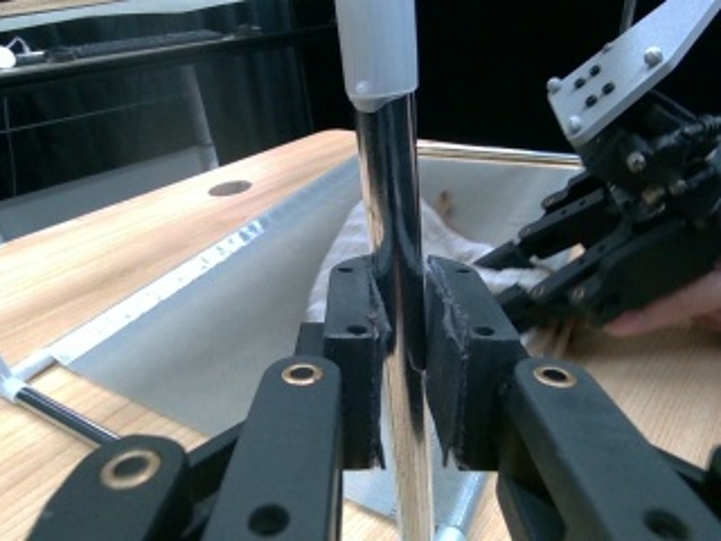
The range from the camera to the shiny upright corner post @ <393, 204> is 8.9 cm.
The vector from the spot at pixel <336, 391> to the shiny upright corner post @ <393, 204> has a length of 3.6 cm.
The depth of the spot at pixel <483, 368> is 7.8 cm.
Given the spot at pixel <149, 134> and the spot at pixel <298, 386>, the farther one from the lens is the spot at pixel <149, 134>.
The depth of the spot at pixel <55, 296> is 37.8 cm.
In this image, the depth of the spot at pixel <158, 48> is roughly 126.8 cm.
